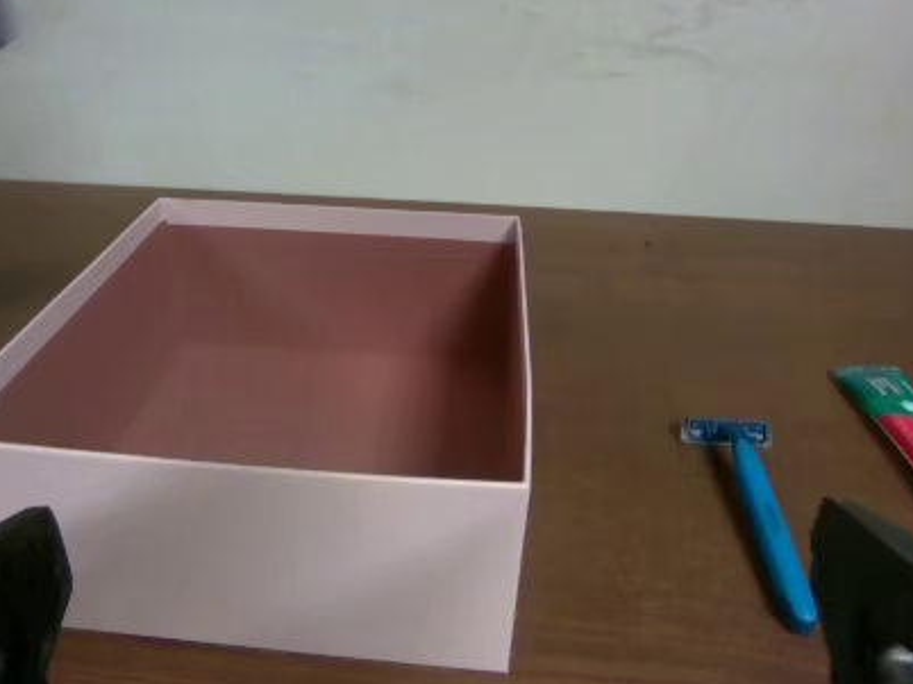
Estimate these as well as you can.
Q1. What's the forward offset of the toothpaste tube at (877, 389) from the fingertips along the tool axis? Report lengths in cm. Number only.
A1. 26.1

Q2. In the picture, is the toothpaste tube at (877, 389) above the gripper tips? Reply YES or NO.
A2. YES.

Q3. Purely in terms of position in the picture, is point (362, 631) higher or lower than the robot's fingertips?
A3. Lower.

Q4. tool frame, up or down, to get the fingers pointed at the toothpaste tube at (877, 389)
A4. down

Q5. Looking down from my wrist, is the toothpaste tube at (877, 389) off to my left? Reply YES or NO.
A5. NO.

